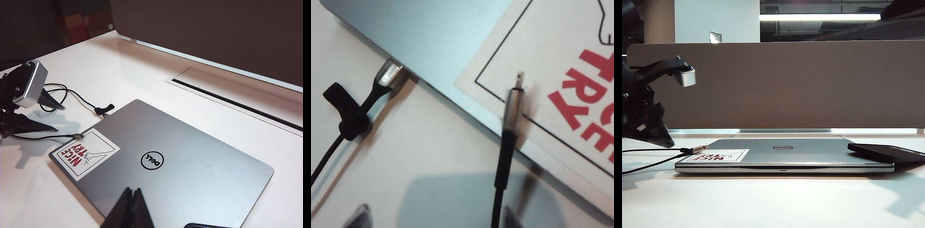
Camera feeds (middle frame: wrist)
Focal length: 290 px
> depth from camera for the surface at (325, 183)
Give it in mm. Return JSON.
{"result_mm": 190}
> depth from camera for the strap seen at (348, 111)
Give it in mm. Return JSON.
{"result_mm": 187}
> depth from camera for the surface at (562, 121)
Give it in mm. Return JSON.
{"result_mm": 121}
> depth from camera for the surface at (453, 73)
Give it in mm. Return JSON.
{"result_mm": 145}
